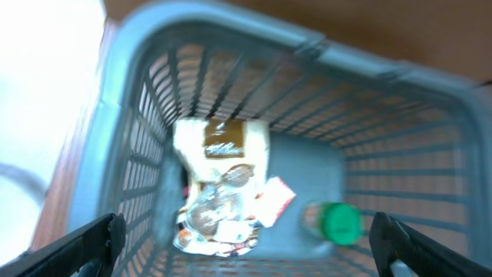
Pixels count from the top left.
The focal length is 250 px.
<question>The basket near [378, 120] is on the left or the right of the end effector?</question>
<answer>Right, judging by the image.</answer>
<question>The green cap is on the left or the right of the end effector?</question>
<answer>Right, judging by the image.</answer>
<question>Measured only along the gripper's pointing direction, how far away from the fingertips is the basket? Give it in meters.</question>
<answer>0.271 meters or so.</answer>
<question>what is distance of the green cap to the camera
Give it in meters.</question>
<answer>It's 0.405 meters away.</answer>
